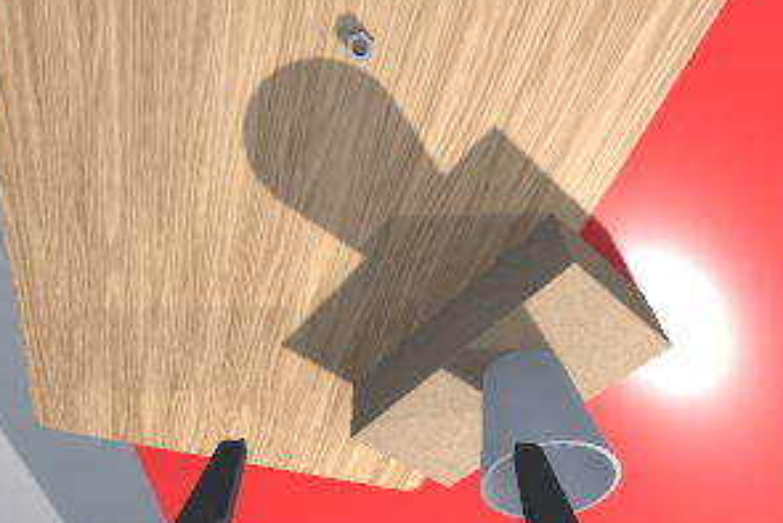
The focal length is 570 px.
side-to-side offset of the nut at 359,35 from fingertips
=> Probably 1.5 centimetres left.
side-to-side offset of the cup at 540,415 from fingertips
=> Probably 8.5 centimetres right.
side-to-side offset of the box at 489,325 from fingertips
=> Probably 6.3 centimetres right.
